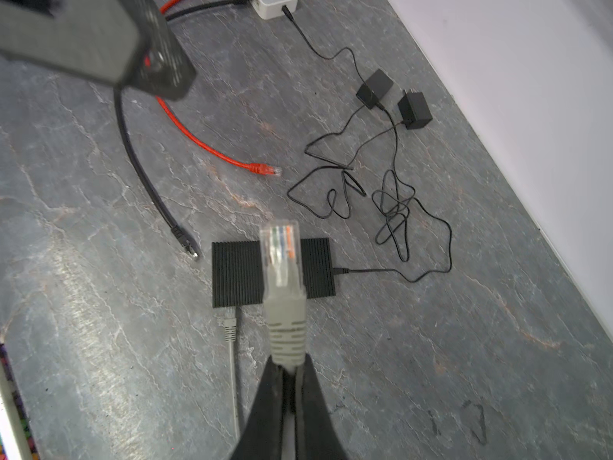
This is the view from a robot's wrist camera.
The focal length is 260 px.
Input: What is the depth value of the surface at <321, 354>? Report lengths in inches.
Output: 12.4in
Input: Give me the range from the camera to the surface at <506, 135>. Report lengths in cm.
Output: 48.5cm
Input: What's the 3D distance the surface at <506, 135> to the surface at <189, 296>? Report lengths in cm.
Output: 56.8cm
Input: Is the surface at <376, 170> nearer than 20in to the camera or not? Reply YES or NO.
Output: YES
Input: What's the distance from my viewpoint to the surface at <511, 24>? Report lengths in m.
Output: 0.421m
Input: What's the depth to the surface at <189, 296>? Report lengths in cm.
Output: 28.4cm
